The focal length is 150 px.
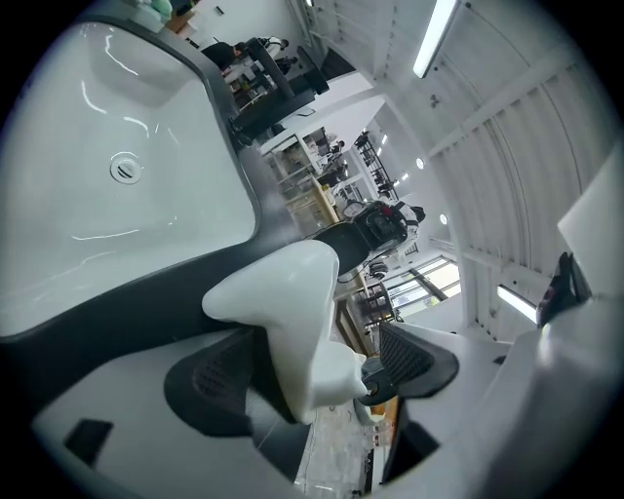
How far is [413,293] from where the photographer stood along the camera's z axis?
15.690 feet

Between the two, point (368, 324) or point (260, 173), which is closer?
point (260, 173)

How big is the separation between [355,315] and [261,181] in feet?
10.15

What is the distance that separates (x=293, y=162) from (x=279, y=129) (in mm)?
904

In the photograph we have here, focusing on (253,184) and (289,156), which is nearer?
(253,184)

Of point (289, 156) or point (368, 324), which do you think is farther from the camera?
point (368, 324)

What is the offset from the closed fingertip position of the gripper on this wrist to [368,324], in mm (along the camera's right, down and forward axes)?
(1314, 1684, 3144)

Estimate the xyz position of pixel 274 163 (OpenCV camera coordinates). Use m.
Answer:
(-0.751, -1.722, 2.515)

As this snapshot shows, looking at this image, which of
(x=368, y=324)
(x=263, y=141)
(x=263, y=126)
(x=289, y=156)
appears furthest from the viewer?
(x=368, y=324)

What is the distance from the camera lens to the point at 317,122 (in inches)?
84.68

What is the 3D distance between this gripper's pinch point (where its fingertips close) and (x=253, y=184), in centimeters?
22.1

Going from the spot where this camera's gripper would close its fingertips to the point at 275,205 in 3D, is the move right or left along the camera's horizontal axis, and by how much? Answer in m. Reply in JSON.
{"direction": "left", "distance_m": 0.078}

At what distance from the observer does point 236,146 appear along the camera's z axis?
203 millimetres

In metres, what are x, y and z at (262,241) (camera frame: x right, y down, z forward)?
(-0.067, -0.015, 0.186)

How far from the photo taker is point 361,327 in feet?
9.20

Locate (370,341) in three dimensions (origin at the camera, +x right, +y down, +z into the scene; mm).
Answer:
(1289, 2039, 2949)

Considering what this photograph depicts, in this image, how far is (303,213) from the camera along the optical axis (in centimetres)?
269.1

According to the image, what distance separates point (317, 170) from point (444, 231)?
633.9 cm

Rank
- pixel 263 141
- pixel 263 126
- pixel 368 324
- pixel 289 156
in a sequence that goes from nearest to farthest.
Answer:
pixel 263 126 < pixel 263 141 < pixel 289 156 < pixel 368 324

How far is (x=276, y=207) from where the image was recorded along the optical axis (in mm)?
258

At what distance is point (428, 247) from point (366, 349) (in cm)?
606.2

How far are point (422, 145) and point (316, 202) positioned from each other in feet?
7.45

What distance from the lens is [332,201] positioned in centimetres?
188.6

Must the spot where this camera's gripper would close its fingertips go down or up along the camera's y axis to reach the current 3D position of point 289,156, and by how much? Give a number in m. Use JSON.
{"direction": "up", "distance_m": 2.144}

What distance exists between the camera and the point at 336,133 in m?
3.71

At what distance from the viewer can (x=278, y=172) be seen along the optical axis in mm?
2562

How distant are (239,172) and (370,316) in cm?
410.0
